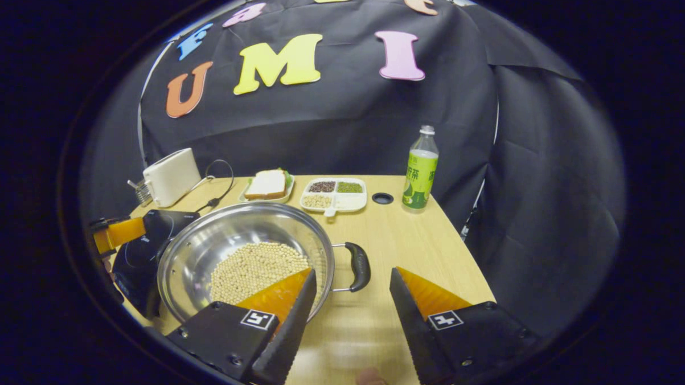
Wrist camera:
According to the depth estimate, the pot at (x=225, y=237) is 0.278 metres from the camera.
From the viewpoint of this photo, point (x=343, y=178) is 0.526 metres away.
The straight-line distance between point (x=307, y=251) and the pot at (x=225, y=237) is 0.166 metres.
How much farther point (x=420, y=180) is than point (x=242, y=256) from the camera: 0.084 metres.
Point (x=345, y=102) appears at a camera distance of 0.592 metres.
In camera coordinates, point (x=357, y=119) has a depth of 0.623 metres.
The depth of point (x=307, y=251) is 0.257 metres.
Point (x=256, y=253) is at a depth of 0.268 metres.
